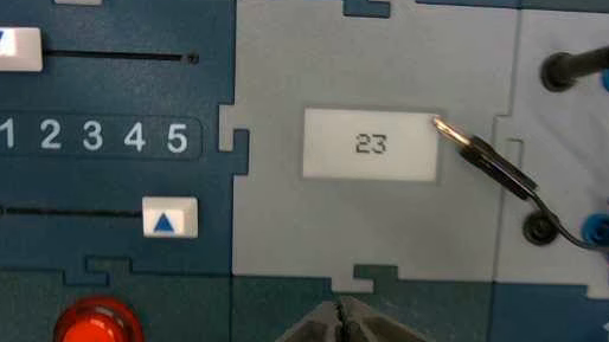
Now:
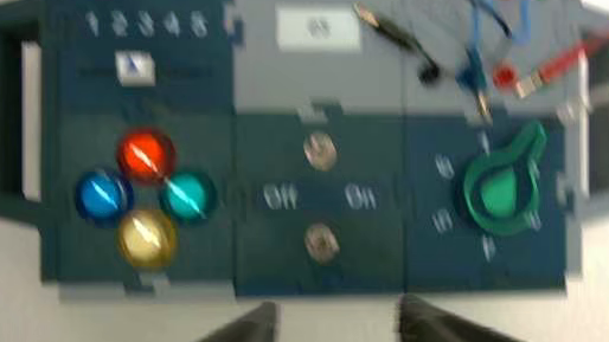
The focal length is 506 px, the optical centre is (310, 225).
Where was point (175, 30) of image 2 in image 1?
[138, 142]
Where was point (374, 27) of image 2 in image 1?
[462, 150]
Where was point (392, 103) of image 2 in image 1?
[477, 266]
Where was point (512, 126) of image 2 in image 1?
out of view
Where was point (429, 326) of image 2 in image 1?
on the gripper
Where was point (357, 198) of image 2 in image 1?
out of view
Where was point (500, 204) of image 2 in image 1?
out of view
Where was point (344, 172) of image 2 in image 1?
out of view
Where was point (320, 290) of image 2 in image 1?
out of view
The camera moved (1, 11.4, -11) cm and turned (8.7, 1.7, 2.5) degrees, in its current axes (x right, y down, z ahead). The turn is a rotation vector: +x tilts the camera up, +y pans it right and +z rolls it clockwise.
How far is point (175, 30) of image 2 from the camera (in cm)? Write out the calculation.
In image 1: (138, 142)
Lens distortion: small
With the camera's turn undone = (138, 142) rotated by (-8.7, -1.7, -2.5) degrees = (121, 227)
Disparity in y = 227 - 30 = 197 px
Pixels from centre = 227 - 225 = 2 px
Depth = (focal length * move down - pixels from centre * move ahead) / disparity = (506 * 11.4 - 2 * (-11)) / 197 = (5768.4 - (-22)) / 197 = 5790.4 / 197 = 29.4 cm
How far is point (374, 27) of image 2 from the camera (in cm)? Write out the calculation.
In image 1: (462, 150)
Lens distortion: small
With the camera's turn undone = (462, 150) rotated by (-8.7, -1.7, -2.5) degrees = (442, 222)
Disparity in y = 222 - 27 = 195 px
Pixels from centre = 222 - 225 = -3 px
Depth = (focal length * move down - pixels from centre * move ahead) / disparity = (506 * 11.4 - (-3) * (-11)) / 195 = (5768.4 - 33) / 195 = 5735.4 / 195 = 29.4 cm
